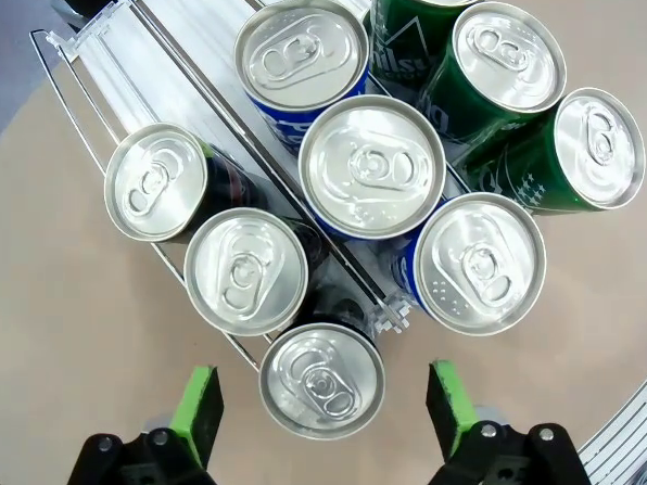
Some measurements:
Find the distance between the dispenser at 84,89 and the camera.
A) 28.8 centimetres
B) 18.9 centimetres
A) 28.8 centimetres
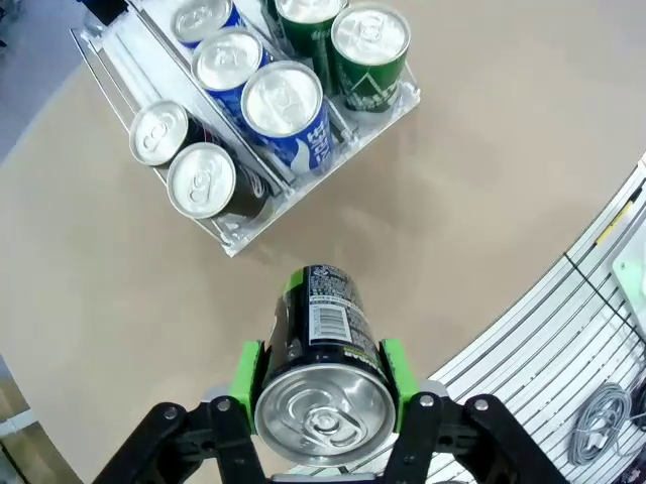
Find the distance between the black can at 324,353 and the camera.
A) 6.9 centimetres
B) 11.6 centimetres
B) 11.6 centimetres
